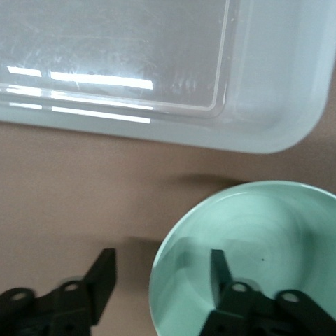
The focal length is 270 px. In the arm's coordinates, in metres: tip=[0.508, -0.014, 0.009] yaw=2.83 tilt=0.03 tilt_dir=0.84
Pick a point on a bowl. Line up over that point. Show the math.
Bowl: pixel (283, 238)
Spot straight below the gripper: (162, 273)
Error right in the picture ≈ 0.078 m
Error up in the picture ≈ 0.015 m
Picture right, in the arm's axes = (cos(yaw), sin(yaw)) = (cos(2.83), sin(2.83)) = (-0.952, 0.307)
Picture up, in the arm's axes = (-sin(yaw), cos(yaw)) = (-0.307, -0.952)
Move = error right * picture right + error up * picture up = 0.078 * (-0.952, 0.307) + 0.015 * (-0.307, -0.952) = (-0.079, 0.010) m
Target = tip + move = (0.508, -0.014) + (-0.079, 0.010) = (0.429, -0.004) m
Distance to move = sqrt((-0.079)^2 + 0.010^2) = 0.080 m
Already lined up (within 0.02 m)? 0.080 >= 0.02, so no
